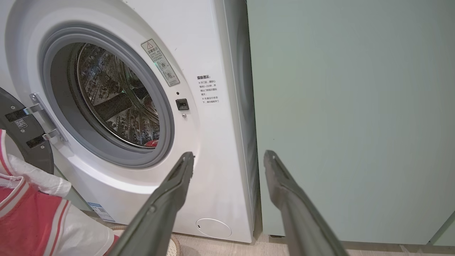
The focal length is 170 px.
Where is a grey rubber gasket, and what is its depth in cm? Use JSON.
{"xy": [119, 153], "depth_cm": 49.5}
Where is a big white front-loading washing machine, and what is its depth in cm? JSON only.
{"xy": [108, 68], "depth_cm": 62.9}
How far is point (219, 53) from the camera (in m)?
0.257
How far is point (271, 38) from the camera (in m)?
0.237
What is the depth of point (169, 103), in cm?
34.6
